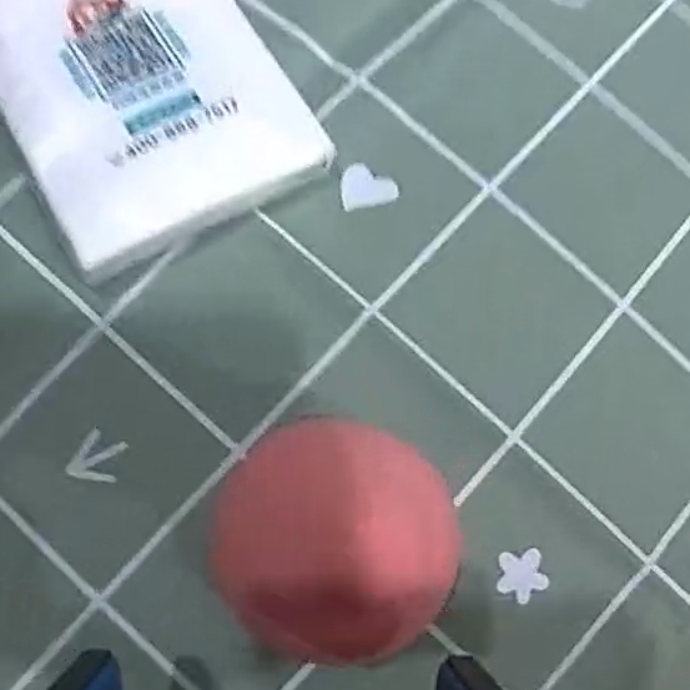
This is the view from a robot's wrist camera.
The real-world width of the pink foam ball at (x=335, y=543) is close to 0.05 metres.
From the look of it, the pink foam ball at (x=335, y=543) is 0.17 metres from the camera.
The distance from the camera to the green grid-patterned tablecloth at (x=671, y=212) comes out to 0.23 metres.
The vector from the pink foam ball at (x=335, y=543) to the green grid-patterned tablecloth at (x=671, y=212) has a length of 0.14 metres.
